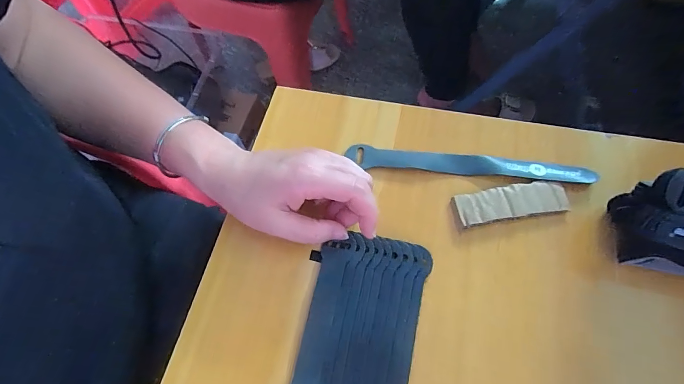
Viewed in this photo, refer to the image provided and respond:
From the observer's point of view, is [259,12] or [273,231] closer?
[273,231]

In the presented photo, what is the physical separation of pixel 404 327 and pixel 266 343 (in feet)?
0.331

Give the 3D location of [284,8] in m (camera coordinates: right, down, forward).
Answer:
(-0.107, -0.341, 0.675)

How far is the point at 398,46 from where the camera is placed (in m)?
1.101

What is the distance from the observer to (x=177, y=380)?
9.93 inches

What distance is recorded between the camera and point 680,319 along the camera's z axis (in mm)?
311

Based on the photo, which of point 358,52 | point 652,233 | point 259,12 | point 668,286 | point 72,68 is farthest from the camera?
point 358,52

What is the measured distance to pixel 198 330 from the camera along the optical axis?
0.880 ft

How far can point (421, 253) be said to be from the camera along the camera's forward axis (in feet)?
0.899

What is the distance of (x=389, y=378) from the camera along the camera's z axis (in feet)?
0.795

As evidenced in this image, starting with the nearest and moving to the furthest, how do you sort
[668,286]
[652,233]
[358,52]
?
[652,233] → [668,286] → [358,52]

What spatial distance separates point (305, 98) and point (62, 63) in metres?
0.191

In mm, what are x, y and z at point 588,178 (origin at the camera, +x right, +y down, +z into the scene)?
(203, -11, 300)

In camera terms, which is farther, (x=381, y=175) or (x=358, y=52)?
(x=358, y=52)

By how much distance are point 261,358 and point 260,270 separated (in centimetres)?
6.3

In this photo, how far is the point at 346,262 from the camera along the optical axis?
0.890 ft

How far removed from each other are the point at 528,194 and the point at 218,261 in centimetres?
25.2

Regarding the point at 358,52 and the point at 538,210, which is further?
the point at 358,52

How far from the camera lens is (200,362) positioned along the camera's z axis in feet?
0.849

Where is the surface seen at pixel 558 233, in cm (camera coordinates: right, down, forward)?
(17.0, 3.3, 28.6)

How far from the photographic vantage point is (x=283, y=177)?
0.805 ft

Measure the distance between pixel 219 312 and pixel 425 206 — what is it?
18.0cm
